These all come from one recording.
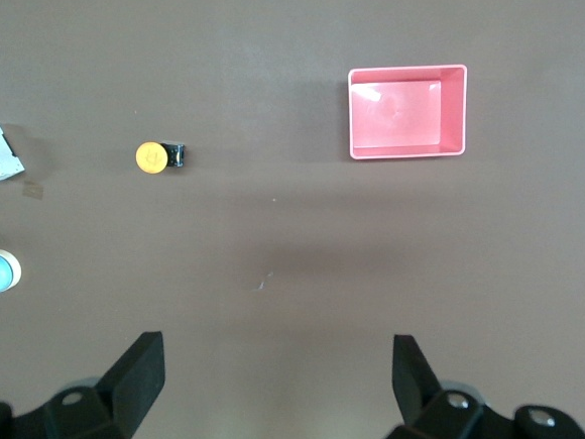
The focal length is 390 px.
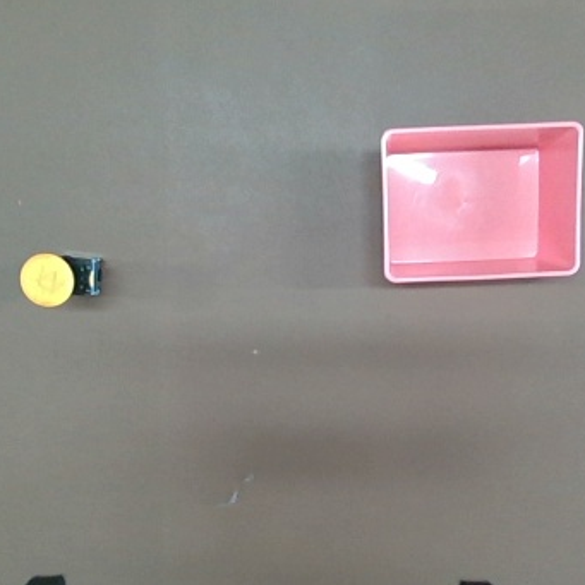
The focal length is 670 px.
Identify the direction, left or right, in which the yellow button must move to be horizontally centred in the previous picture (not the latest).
right

